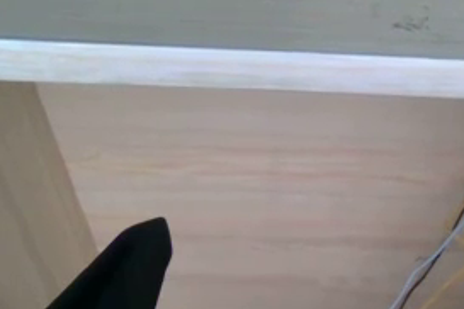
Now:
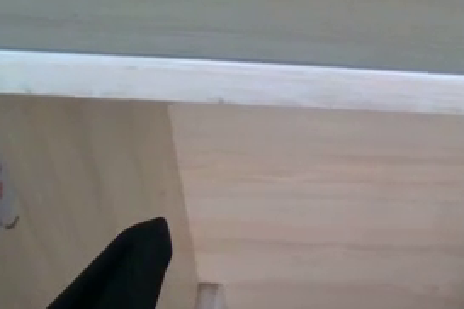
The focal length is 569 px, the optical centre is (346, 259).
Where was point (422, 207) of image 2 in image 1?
[312, 198]
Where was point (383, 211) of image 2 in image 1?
[273, 202]
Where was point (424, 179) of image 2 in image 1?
[307, 169]
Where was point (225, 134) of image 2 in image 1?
[101, 126]
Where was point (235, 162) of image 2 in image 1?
[117, 153]
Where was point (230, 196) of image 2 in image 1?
[119, 187]
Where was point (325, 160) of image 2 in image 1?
[205, 151]
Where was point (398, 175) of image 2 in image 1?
[281, 166]
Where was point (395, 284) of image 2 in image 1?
[301, 276]
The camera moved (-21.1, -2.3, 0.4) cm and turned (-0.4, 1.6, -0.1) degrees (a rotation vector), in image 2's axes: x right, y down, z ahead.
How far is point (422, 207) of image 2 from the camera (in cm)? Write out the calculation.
In image 1: (312, 198)
Lens distortion: small
Without the rotation = (312, 198) rotated by (0.4, -1.6, 0.1) degrees = (296, 194)
Parallax in x = 296 − 422 = -126 px
Pixels from centre = 296 − 346 = -50 px
Depth = (focal length × move right − pixels from centre × move ahead) ÷ parallax = (569 × (-21.1) − (-50) × 0.4) ÷ (-126) = (-12005.9 − (-20)) ÷ (-126) = -11985.9 ÷ (-126) = 95.1 cm
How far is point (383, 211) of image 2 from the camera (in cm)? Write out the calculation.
In image 1: (273, 202)
Lens distortion: small
Without the rotation = (273, 202) rotated by (0.4, -1.6, 0.1) degrees = (257, 198)
Parallax in x = 257 − 383 = -126 px
Pixels from centre = 257 − 346 = -89 px
Depth = (focal length × move right − pixels from centre × move ahead) ÷ parallax = (569 × (-21.1) − (-89) × 0.4) ÷ (-126) = (-12005.9 − (-35.6)) ÷ (-126) = -11970.3 ÷ (-126) = 95.0 cm
